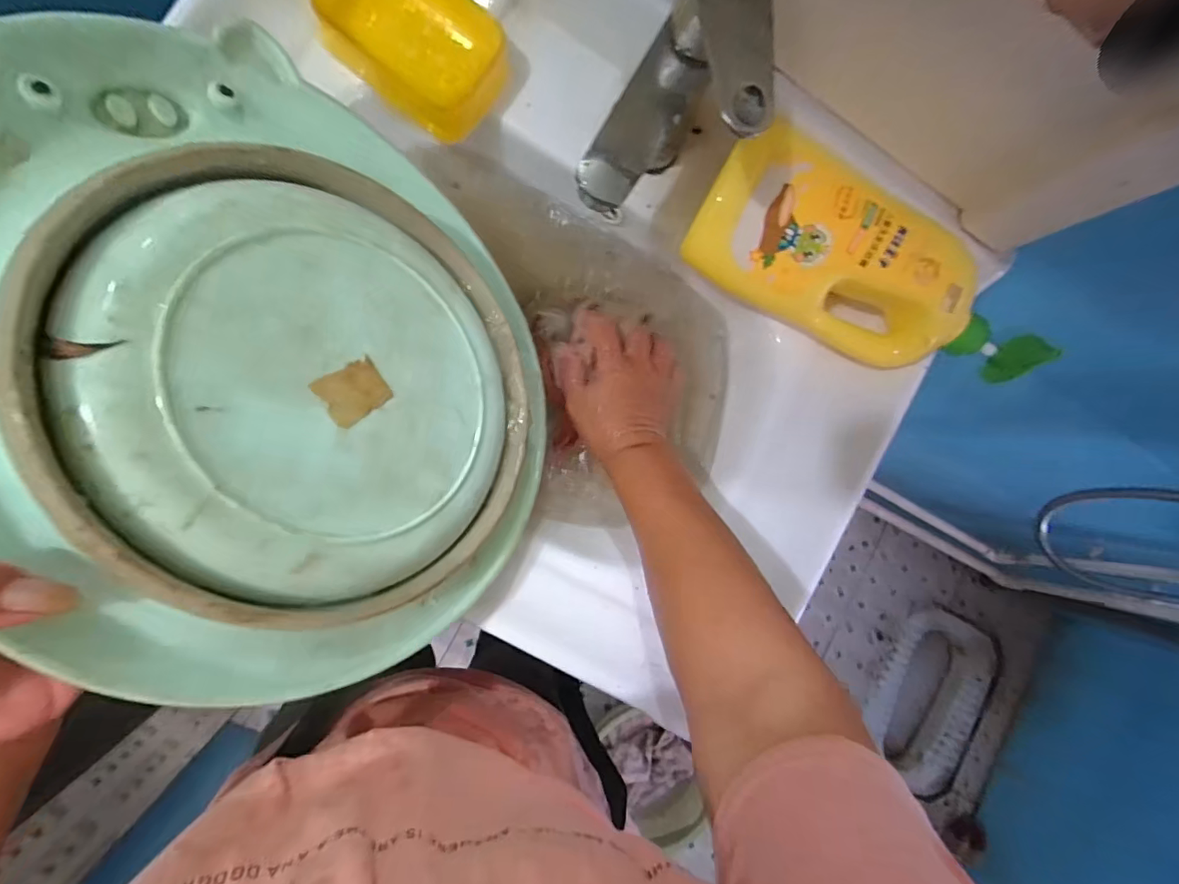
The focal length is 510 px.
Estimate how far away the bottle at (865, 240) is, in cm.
40.5
